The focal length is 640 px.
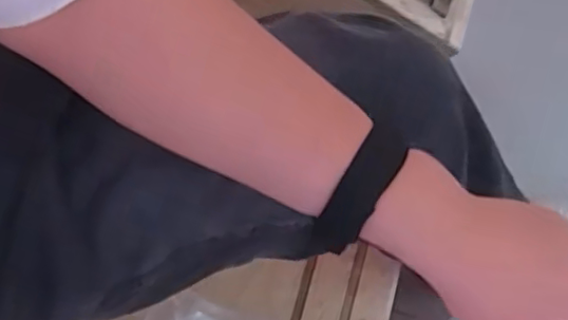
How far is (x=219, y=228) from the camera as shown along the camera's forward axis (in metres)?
0.443

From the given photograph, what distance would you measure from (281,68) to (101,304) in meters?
0.206

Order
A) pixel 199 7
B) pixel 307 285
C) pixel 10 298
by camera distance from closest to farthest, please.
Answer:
pixel 199 7 → pixel 10 298 → pixel 307 285

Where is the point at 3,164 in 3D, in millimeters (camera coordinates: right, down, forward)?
(-169, 3, 398)

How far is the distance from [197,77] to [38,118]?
112mm

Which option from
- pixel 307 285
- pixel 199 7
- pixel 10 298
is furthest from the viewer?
pixel 307 285

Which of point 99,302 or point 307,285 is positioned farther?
point 307,285

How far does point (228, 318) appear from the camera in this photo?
0.621m

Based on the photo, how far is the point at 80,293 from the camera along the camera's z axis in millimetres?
426

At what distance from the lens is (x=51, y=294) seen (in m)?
0.421

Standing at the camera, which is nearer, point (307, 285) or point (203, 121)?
point (203, 121)

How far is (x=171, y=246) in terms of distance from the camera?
436mm

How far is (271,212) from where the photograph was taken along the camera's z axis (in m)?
0.438

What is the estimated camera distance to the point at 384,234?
0.338 meters

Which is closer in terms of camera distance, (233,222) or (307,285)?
(233,222)

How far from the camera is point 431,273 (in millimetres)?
341

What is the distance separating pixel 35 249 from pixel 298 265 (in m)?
0.333

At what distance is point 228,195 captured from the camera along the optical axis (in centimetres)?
43.0

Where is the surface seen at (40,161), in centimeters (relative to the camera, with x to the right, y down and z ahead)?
(-14.9, 0.1, 40.3)

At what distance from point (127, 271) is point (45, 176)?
8.1 cm

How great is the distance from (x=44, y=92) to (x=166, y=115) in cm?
8.8

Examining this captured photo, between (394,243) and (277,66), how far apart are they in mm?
115

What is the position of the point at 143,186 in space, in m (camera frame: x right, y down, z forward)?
(-0.090, 0.017, 0.417)
